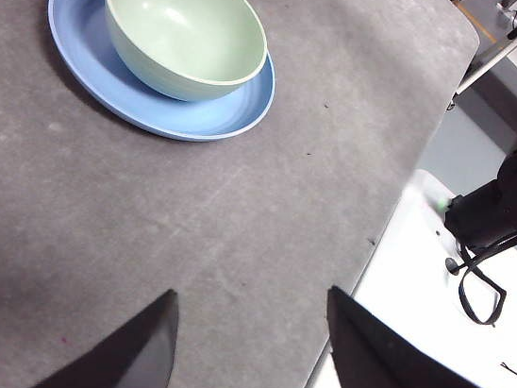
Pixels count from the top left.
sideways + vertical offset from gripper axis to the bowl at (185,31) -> Left: 6.7 centimeters / up: 7.6 centimeters.
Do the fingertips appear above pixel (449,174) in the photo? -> No.
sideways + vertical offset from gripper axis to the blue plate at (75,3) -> Left: 14.7 centimeters / up: 9.7 centimeters.
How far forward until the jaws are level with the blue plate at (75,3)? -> 28.2 centimeters.
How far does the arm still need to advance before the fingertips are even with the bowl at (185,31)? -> 33.4 centimeters.
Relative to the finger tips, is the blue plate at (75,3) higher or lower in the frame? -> Higher.
